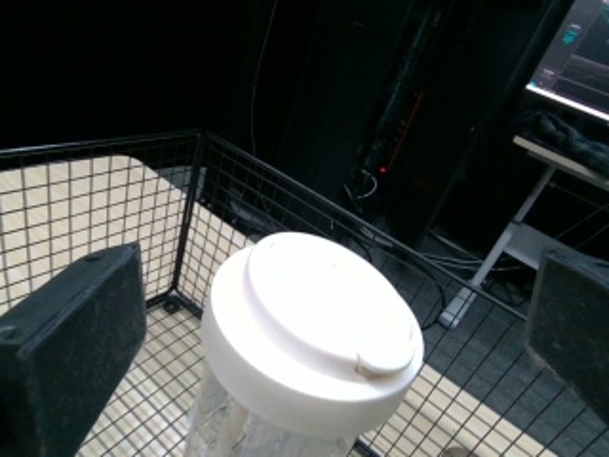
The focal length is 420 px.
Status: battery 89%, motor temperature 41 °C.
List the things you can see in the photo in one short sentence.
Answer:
I can see a clear container with a white lid, a black wire basket, two dark gripper fingers, a pale wooden surface, cables and part of a screen.
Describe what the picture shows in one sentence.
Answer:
A clear container topped with a white lid is seen between two dark gripper fingers, with a black wire basket around it and a dim room with cables and a lit screen behind.
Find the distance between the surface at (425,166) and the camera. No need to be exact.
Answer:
1.6 meters or so.
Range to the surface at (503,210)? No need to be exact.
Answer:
Maybe 1.7 meters.
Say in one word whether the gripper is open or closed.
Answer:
Open
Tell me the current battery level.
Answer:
The battery level is 89%.
